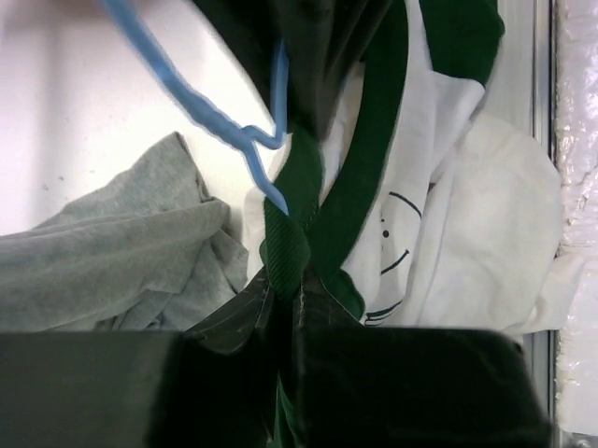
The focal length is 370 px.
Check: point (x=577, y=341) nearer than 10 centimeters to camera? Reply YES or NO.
NO
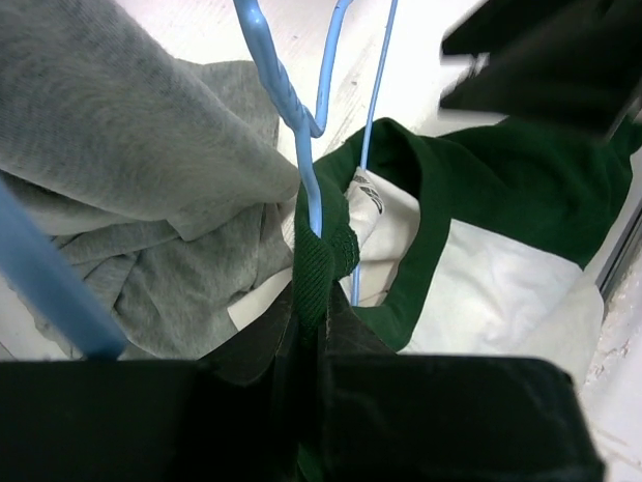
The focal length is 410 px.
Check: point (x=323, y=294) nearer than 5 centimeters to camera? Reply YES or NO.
NO
